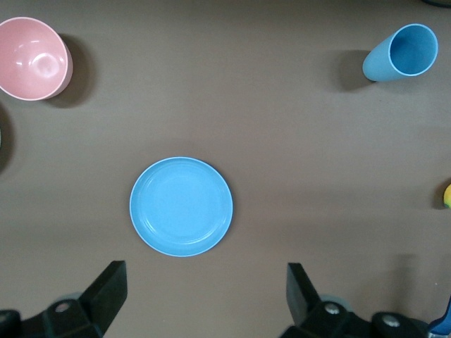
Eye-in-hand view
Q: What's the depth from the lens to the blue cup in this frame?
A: 46.5 centimetres
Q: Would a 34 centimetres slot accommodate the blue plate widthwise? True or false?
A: true
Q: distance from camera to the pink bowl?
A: 50.0 centimetres
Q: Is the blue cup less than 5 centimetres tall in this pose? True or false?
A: false
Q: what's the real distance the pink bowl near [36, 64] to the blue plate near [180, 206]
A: 37.6 centimetres
